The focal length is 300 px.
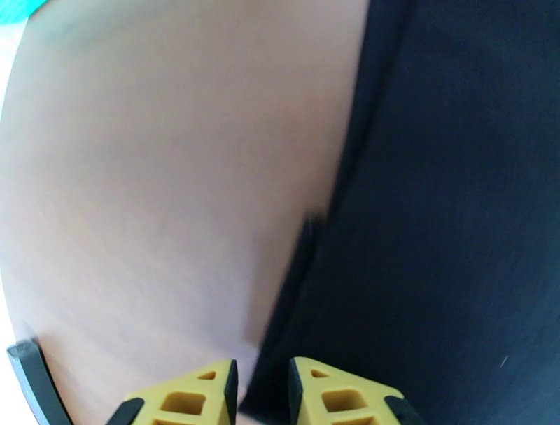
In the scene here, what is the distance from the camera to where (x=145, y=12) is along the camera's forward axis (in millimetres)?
109

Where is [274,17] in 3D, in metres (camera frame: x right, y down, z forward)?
(0.002, -0.074, 0.089)

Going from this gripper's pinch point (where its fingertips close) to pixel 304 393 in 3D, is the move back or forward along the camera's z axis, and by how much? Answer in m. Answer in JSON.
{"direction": "back", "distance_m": 0.024}

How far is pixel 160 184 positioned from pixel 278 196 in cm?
4.9

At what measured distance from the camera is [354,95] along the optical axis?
8.4 centimetres

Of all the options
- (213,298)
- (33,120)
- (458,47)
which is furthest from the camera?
(33,120)

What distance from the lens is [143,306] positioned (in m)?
0.121

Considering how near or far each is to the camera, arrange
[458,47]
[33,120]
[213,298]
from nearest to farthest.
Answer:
[458,47]
[213,298]
[33,120]

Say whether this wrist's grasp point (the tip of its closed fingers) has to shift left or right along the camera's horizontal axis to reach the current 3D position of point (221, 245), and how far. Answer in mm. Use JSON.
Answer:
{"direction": "left", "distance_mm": 19}

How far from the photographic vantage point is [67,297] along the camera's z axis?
0.148m

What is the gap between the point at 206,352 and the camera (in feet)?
0.366

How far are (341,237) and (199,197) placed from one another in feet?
0.171

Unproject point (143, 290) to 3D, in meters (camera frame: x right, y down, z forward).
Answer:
(-0.055, 0.031, 0.120)

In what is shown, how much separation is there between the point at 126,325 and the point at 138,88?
113 mm

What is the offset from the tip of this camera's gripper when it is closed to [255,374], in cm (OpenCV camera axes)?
(-0.7, 1.2, 1.3)

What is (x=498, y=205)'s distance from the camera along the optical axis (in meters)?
0.069

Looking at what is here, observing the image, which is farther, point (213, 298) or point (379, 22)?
point (213, 298)

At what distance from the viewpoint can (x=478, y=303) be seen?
0.238 ft

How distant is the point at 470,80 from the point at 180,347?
5.99 inches

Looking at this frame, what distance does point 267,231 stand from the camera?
9.8 centimetres

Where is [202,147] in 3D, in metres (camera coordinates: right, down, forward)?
(-0.024, -0.026, 0.103)

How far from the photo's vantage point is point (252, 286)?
0.101 m

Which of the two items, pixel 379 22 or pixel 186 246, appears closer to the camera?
pixel 379 22

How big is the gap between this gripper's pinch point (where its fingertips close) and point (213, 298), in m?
0.034

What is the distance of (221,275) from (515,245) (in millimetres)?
104

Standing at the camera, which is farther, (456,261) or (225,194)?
(225,194)
